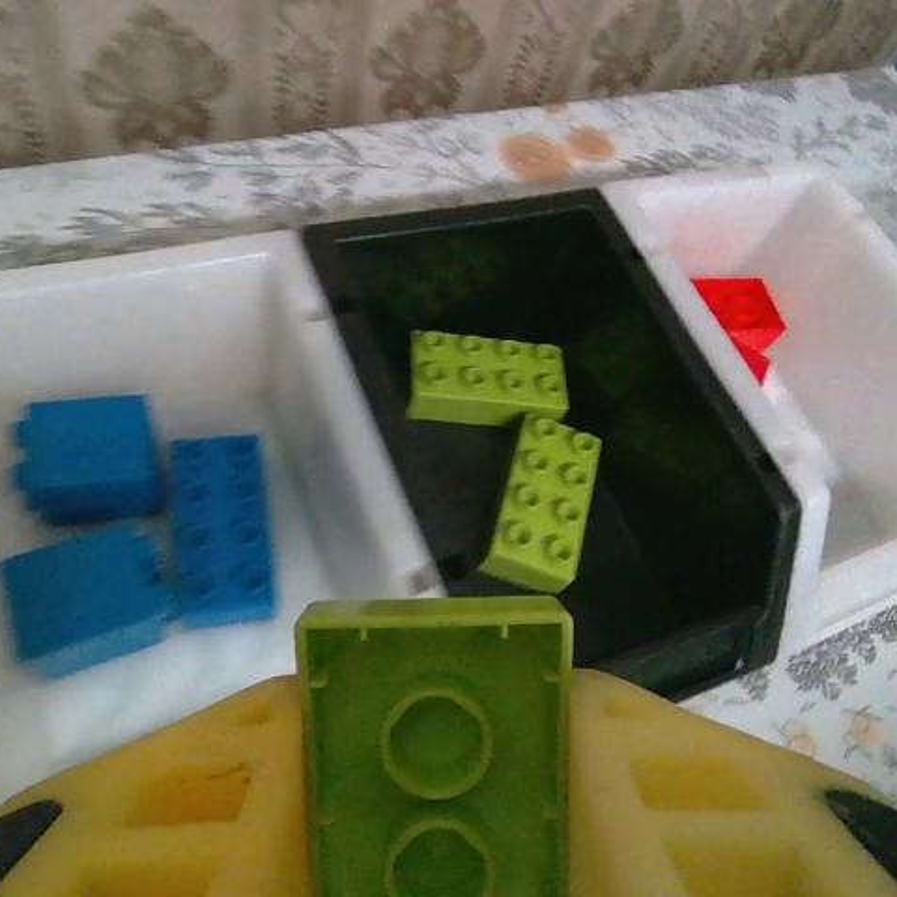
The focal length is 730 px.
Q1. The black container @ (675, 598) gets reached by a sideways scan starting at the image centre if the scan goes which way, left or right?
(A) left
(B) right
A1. (B)

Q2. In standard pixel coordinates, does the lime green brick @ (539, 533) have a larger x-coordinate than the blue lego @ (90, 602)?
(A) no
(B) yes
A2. (B)

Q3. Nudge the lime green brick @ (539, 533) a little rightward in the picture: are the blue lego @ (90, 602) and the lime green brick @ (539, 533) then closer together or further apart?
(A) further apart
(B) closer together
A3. (A)

